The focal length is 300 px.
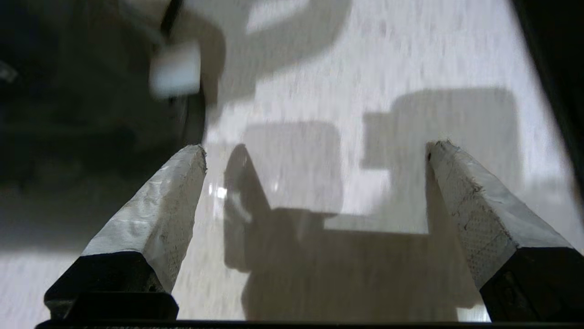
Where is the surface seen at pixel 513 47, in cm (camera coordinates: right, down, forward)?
(9.5, -5.2, 12.6)

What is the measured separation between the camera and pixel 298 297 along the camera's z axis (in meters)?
0.125

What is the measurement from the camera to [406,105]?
0.132 metres

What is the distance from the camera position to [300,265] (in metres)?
0.128

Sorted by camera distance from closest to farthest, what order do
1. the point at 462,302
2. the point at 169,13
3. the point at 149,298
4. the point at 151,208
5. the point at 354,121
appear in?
the point at 149,298 < the point at 151,208 < the point at 462,302 < the point at 354,121 < the point at 169,13

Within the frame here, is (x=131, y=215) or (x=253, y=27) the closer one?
(x=131, y=215)

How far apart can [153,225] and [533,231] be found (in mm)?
94

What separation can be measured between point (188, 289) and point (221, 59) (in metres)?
0.120

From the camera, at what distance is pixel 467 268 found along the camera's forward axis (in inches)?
4.42

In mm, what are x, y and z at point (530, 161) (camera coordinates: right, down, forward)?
(92, -3, 114)

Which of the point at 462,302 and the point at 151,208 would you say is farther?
the point at 462,302

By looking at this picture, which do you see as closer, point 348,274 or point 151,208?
point 151,208

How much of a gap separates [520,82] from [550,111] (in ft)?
0.052

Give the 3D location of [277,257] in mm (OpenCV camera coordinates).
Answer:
(-7, 39, 131)

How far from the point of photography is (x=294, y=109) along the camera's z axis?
0.145 m

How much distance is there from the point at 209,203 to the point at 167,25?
117mm

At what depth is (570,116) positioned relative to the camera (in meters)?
0.111

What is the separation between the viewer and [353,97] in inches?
5.49

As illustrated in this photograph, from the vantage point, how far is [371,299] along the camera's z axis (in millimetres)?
118

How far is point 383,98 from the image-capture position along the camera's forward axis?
5.34 inches

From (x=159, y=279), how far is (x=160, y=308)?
0.72 inches

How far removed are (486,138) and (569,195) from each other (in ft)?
0.111

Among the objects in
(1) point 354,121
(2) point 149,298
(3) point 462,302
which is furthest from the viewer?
(1) point 354,121
